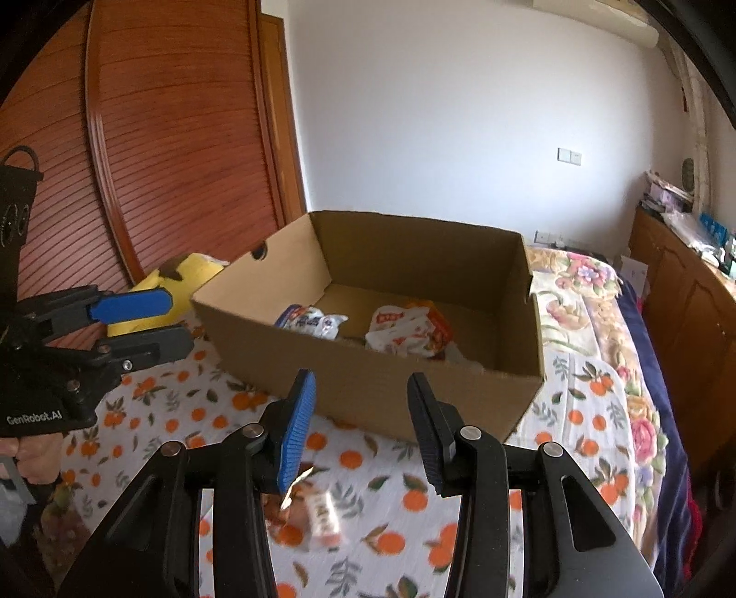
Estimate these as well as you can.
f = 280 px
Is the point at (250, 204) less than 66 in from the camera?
Yep
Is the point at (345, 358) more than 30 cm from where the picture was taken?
Nope
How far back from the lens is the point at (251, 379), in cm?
28.8 cm
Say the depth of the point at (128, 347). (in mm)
96 mm
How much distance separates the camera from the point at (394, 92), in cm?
146.0 cm
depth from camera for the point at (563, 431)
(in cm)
21.3 cm
